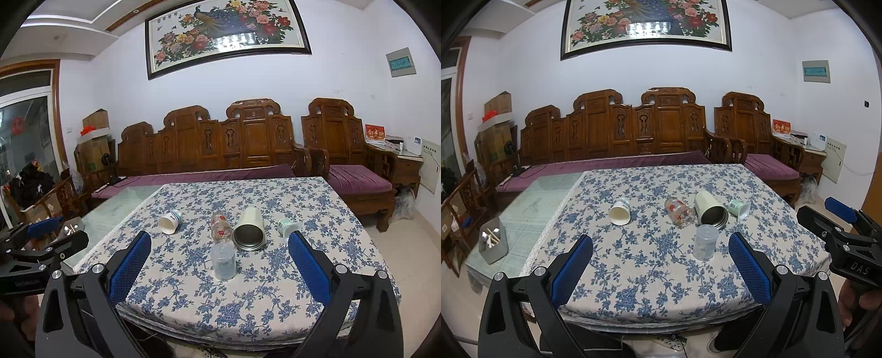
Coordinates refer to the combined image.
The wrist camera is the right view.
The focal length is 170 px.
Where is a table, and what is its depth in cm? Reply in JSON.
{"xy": [662, 275], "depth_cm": 36.7}
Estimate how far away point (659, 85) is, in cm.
142.8
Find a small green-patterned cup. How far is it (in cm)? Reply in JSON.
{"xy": [739, 208], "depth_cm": 51.2}
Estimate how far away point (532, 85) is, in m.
1.259
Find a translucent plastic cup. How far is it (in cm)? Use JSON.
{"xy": [705, 242], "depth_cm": 36.9}
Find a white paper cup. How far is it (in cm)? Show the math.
Pixel: (620, 212)
Edge pixels: (619, 198), (619, 225)
Apparent span = 225 - 198 = 27 px
Actual span ≈ 8.9 cm
Depth = focal length × actual span / apparent span = 170 × 8.9 / 27 = 56.0 cm
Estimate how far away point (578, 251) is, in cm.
8.9
